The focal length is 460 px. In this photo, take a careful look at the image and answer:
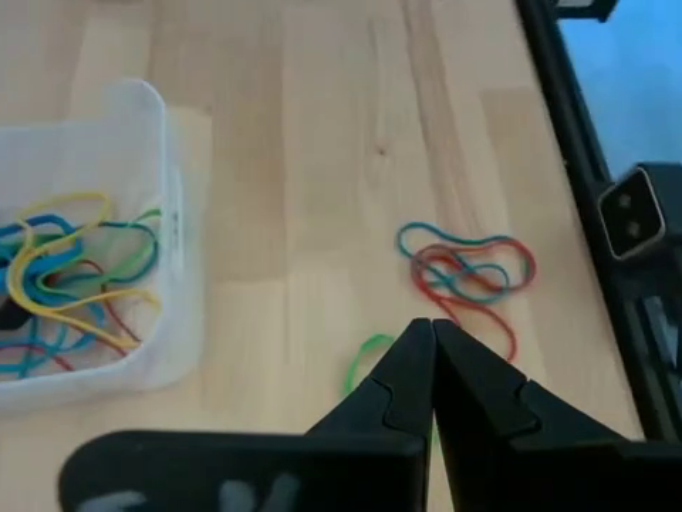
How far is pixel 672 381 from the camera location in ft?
0.788

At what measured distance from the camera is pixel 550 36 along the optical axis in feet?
1.135

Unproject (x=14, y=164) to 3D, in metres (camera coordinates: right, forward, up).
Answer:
(-0.202, 0.300, 0.057)

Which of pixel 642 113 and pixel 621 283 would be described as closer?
pixel 621 283

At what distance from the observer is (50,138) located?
0.308 metres

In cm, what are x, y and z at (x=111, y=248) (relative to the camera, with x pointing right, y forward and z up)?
(-13.1, 27.3, 0.4)

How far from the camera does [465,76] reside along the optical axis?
333 millimetres

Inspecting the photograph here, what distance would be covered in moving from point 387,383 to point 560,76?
0.337 metres

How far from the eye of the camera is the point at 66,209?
0.933 feet

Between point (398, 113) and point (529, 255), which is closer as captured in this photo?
point (529, 255)

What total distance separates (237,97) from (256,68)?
2.8 cm

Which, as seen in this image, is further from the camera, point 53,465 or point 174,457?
point 53,465

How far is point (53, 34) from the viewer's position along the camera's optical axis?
0.345m

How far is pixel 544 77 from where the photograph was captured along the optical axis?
333 mm

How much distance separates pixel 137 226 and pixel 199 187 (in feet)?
0.143

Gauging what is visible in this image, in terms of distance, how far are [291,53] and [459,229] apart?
180 millimetres

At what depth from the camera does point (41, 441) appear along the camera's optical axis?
0.234 meters
